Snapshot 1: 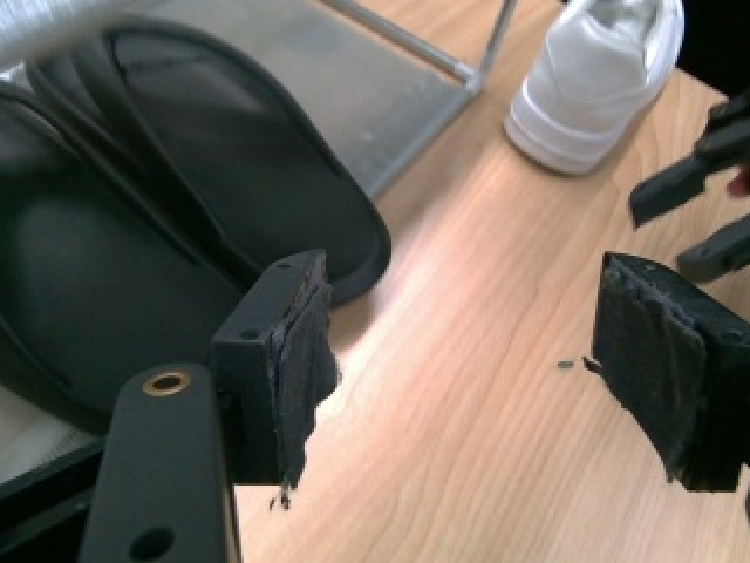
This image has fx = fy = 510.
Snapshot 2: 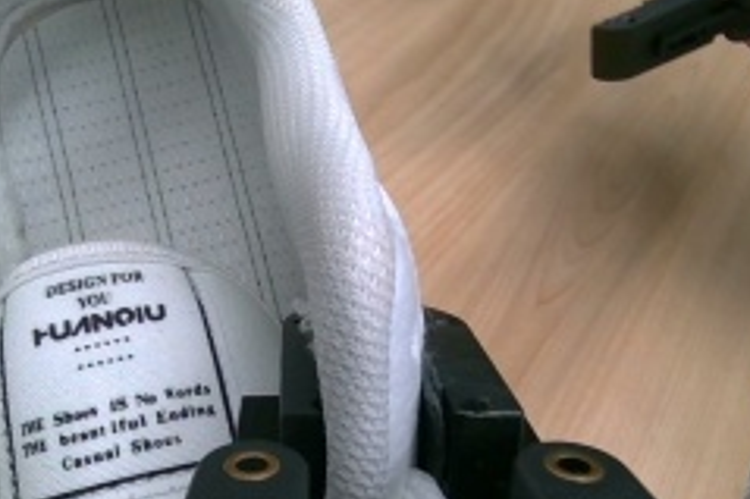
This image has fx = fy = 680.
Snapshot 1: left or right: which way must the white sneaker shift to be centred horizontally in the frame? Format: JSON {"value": "left"}
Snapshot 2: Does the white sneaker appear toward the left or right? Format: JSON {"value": "left"}
